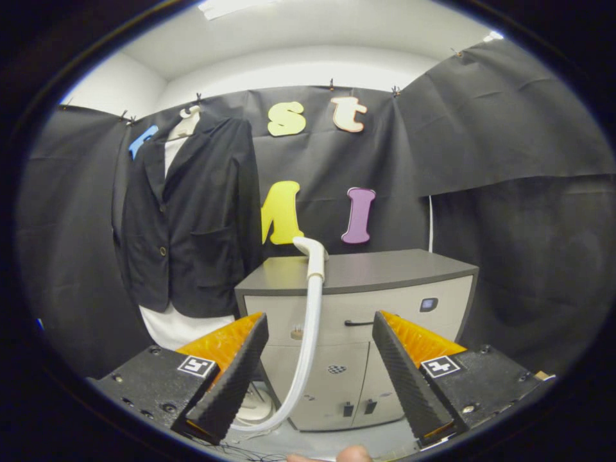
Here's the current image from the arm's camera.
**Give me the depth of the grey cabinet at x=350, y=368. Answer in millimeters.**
375

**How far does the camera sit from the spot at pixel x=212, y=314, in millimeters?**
422

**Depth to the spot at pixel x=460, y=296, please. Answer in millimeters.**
359

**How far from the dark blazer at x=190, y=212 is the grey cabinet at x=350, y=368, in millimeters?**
572

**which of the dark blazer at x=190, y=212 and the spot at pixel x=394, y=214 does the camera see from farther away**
spot at pixel x=394, y=214

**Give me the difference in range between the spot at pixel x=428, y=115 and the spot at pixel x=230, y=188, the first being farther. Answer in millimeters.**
242

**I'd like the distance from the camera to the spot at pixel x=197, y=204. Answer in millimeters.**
443

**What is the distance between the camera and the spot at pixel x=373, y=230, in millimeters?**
975

